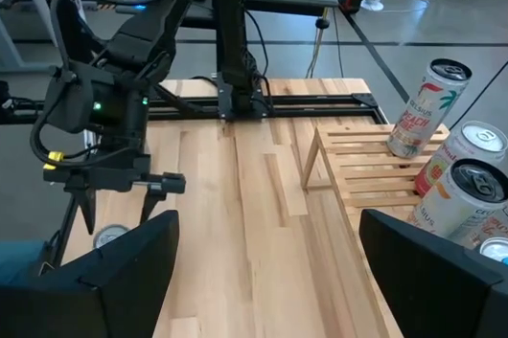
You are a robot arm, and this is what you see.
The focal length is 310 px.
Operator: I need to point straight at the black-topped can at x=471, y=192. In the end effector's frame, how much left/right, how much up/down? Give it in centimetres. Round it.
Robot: 20 to the right, 7 down
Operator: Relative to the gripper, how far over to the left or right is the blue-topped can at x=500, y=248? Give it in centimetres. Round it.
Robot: 22 to the right
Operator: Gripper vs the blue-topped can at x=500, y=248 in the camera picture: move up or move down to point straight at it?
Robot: down
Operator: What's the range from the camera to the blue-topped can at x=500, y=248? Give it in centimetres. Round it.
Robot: 27
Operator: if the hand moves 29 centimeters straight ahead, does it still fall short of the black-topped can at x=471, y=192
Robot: no
